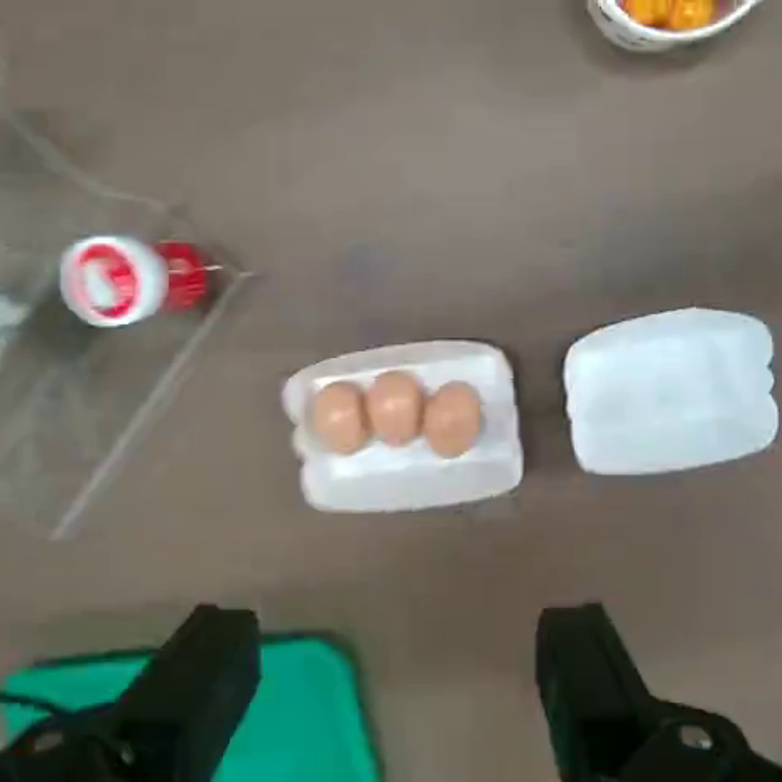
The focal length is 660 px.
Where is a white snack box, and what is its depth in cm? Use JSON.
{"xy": [669, 389], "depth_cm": 47.6}
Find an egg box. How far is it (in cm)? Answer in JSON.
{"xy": [377, 480], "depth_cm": 51.6}
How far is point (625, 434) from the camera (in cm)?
48.1
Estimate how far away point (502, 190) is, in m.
0.477
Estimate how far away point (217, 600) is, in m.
0.583
